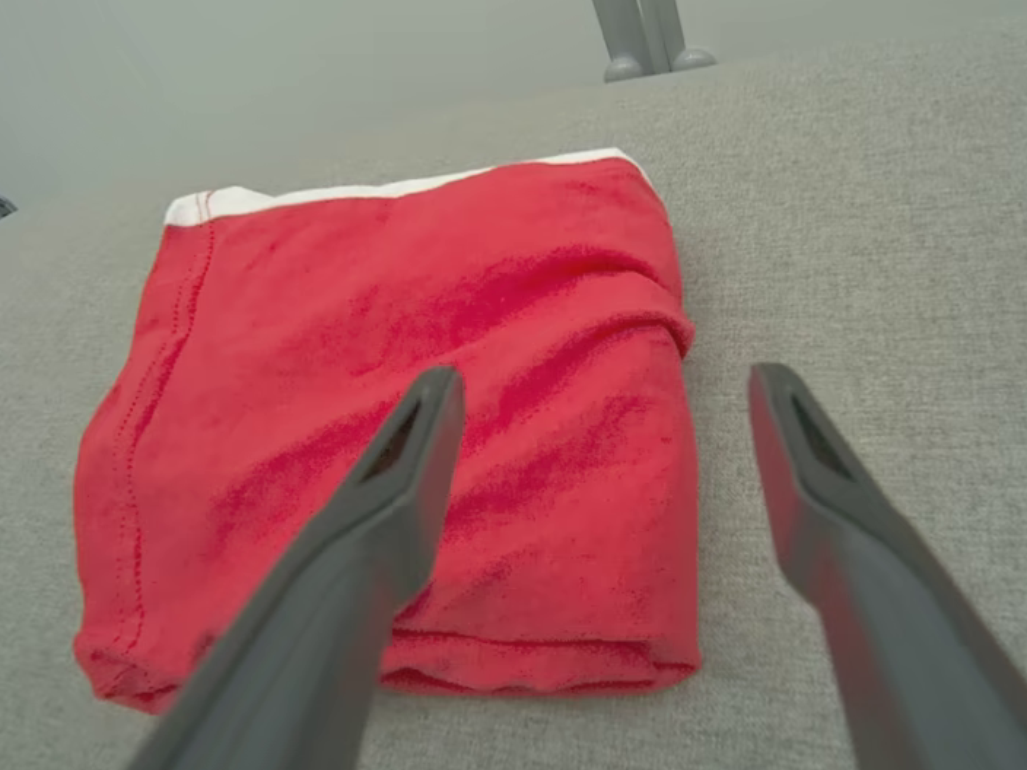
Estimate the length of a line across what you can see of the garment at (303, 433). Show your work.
True span ≈ 16.5 cm
Edges: (82, 443), (689, 418)
Apparent span = √((689 - 82)² + (443 - 418)²) = 608 px
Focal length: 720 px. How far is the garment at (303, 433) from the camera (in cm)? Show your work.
Distance = focal length · true span / apparent span = 720 · 16.5 / 608 = 19.5 cm
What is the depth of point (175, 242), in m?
0.24
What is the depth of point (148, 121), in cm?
90.3
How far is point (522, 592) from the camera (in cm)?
14.6
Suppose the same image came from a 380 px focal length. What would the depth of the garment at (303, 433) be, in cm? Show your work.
Distance = focal length · true span / apparent span = 380 · 16.5 / 608 = 10.3 cm
